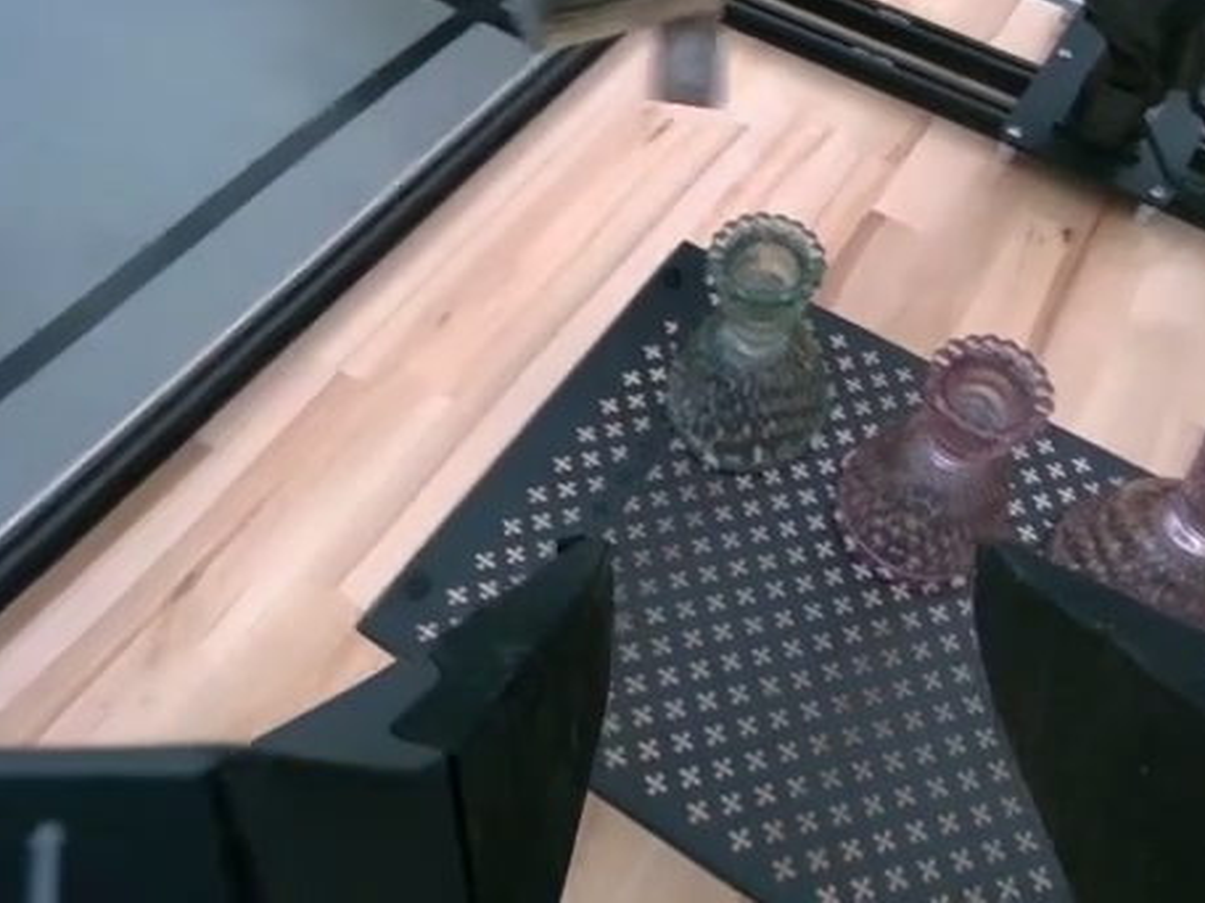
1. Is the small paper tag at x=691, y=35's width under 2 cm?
no
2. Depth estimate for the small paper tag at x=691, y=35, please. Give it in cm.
39.7 cm
